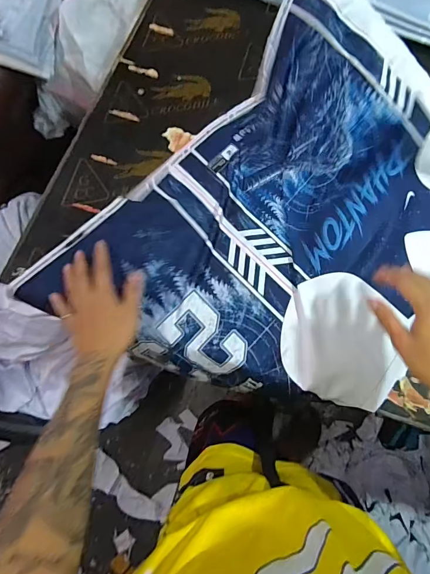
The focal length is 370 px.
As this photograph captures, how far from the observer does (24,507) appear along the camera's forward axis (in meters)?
0.40

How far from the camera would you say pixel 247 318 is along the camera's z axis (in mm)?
595

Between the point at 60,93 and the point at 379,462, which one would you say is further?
the point at 379,462

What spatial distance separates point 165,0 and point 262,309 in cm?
64.7

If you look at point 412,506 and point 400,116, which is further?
point 412,506

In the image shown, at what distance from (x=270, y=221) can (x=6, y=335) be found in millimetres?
774

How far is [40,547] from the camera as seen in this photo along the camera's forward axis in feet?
1.24

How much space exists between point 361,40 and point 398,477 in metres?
1.18

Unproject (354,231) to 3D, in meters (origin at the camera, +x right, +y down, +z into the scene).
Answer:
(0.232, -0.095, 0.565)

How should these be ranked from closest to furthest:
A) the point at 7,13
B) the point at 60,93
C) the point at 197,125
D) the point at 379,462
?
the point at 197,125, the point at 7,13, the point at 60,93, the point at 379,462

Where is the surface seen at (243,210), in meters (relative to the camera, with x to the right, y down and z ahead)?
(0.052, -0.138, 0.615)

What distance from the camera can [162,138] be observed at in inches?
25.76

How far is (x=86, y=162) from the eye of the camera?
0.66 meters

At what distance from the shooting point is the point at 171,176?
0.64m

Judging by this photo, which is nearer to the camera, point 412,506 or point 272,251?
point 272,251

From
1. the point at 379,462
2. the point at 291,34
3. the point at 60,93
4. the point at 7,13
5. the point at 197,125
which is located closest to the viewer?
the point at 291,34

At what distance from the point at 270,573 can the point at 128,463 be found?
113.2 cm

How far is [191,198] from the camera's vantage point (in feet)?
2.06

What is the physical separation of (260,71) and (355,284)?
1.352 feet

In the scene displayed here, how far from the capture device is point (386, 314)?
1.372 ft

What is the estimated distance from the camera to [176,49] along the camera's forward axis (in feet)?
2.19

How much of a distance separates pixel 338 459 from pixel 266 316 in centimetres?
90.7

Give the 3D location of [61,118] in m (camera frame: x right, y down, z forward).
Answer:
(-0.390, -0.451, 0.971)
